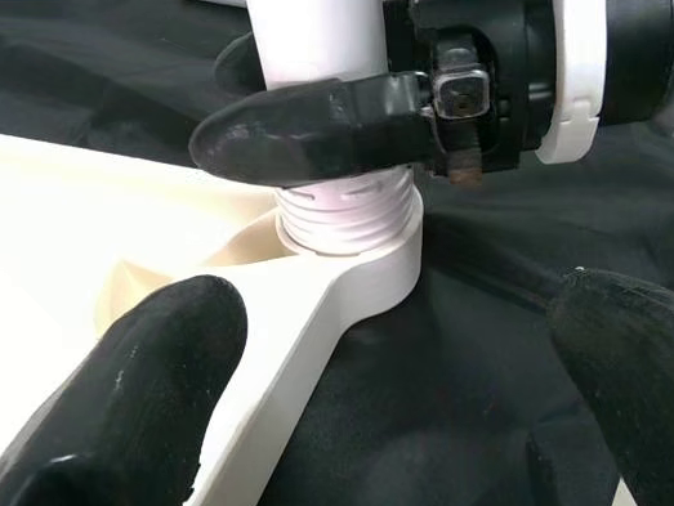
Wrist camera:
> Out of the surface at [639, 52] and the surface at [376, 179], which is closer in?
surface at [639, 52]
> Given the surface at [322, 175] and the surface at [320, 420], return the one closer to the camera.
surface at [322, 175]
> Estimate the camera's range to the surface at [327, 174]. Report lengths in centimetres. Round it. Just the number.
14
